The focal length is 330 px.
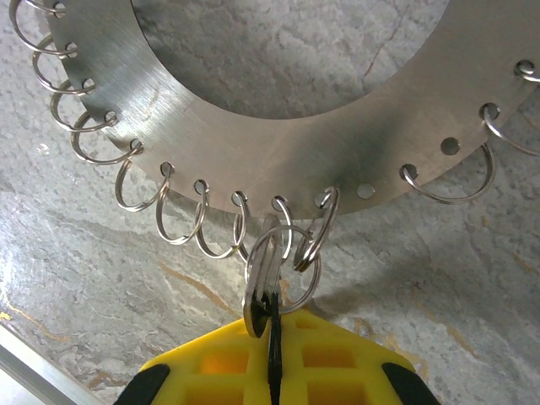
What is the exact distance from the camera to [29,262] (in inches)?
4.80

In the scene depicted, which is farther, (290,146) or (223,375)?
(290,146)

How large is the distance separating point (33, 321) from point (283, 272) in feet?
0.333

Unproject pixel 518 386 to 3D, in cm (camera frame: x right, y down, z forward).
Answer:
(7.2, 5.3, 9.5)

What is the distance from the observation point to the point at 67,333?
4.88 inches

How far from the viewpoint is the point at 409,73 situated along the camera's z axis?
8.2cm

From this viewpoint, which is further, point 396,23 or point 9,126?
point 9,126

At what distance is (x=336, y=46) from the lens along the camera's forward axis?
0.294 ft

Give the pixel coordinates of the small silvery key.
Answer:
(260,283)

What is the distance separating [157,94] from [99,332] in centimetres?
8.9

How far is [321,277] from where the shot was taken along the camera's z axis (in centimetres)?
10.1

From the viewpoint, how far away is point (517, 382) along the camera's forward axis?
0.310 ft

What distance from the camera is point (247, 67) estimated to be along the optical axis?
0.095m

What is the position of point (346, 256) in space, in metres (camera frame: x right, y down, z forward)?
(0.022, 0.016, 0.098)

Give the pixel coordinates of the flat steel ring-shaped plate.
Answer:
(354, 152)

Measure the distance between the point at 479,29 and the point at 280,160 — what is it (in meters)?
0.058

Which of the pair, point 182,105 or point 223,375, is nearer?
point 223,375

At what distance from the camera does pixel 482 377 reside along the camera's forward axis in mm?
96

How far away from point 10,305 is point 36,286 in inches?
0.63

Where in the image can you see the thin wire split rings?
(182, 224)
